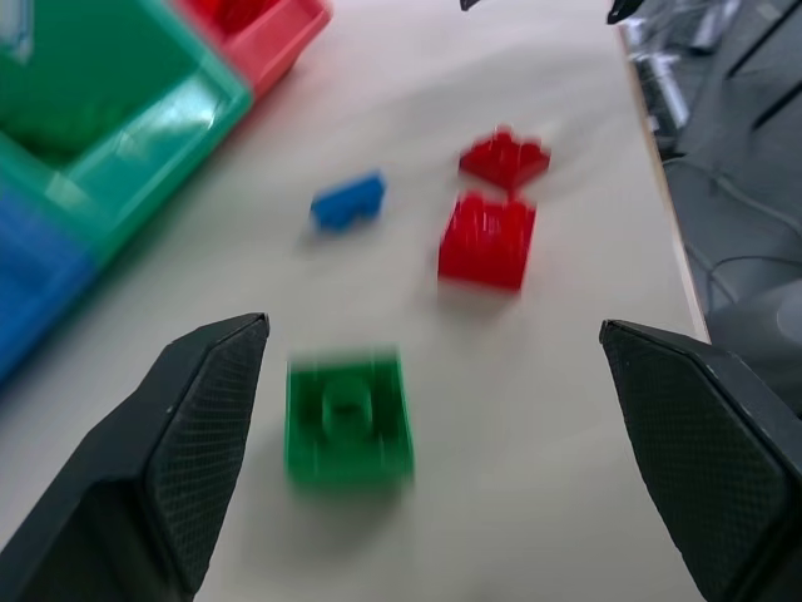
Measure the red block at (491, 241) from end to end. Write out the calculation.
True span ≈ 3.1 cm
Endpoints: (445, 232), (527, 248)
Span in pixels = sqrt((527 - 445)^2 + (248 - 232)^2) = 84 px
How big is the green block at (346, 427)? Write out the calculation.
True span ≈ 3.4 cm
Endpoints: (341, 359), (351, 485)
Span in pixels = sqrt((351 - 341)^2 + (485 - 359)^2) = 126 px
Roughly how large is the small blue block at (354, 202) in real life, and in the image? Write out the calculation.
True span ≈ 3.2 cm
Endpoints: (315, 217), (384, 191)
Span in pixels = sqrt((384 - 315)^2 + (217 - 191)^2) = 74 px
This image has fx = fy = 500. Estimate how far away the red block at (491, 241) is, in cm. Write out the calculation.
Depth = focal length * true span / span in pixels = 500 * 3.1 / 84 = 18.5 cm
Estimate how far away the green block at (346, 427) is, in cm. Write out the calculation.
Depth = focal length * true span / span in pixels = 500 * 3.4 / 126 = 13.5 cm
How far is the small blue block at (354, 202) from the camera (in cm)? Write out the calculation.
Depth = focal length * true span / span in pixels = 500 * 3.2 / 74 = 21.6 cm
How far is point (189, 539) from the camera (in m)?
0.065
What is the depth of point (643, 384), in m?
0.087
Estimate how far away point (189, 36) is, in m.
0.232
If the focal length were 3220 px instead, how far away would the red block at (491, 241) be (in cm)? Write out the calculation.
Depth = focal length * true span / span in pixels = 3220 * 3.1 / 84 = 118.8 cm
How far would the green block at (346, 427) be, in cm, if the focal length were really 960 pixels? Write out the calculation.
Depth = focal length * true span / span in pixels = 960 * 3.4 / 126 = 25.9 cm
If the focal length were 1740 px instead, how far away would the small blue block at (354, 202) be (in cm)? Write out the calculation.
Depth = focal length * true span / span in pixels = 1740 * 3.2 / 74 = 75.2 cm
